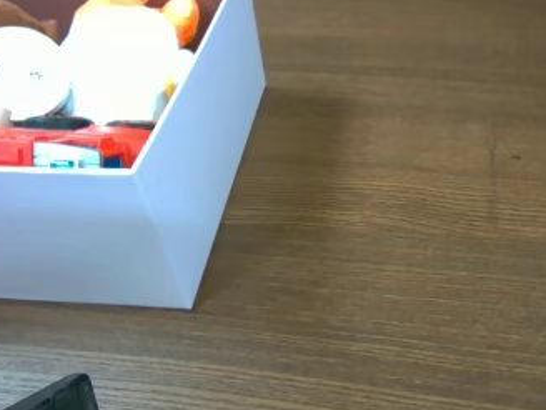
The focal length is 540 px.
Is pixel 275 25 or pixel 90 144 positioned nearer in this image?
pixel 90 144

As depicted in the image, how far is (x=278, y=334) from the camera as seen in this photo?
10.23 inches

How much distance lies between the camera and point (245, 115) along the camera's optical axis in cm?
35.0

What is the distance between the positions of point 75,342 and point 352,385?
13.2 centimetres

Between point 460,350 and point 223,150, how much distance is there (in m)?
0.165

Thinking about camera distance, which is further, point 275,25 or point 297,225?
point 275,25

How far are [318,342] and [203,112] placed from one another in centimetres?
12.5

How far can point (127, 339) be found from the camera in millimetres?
270

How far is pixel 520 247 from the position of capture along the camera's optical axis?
27.2 centimetres

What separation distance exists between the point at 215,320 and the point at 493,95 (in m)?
0.246

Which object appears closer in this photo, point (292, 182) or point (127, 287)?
point (127, 287)

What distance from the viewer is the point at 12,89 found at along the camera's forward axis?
11.95 inches

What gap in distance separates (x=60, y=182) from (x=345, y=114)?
205 millimetres

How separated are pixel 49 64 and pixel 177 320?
152mm

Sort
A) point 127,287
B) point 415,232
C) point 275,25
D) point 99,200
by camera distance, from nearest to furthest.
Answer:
point 99,200 → point 127,287 → point 415,232 → point 275,25

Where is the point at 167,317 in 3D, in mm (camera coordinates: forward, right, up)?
(275, -49, -55)

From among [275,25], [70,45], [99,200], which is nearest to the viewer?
[99,200]

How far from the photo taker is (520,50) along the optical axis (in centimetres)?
40.0

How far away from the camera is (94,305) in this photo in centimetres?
28.6

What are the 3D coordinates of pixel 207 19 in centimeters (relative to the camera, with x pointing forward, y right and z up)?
(36.0, -4.0, 12.0)

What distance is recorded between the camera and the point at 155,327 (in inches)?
10.73

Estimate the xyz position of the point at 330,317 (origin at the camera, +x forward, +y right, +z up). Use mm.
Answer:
(261, 28, -54)

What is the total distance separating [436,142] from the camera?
1.111 ft
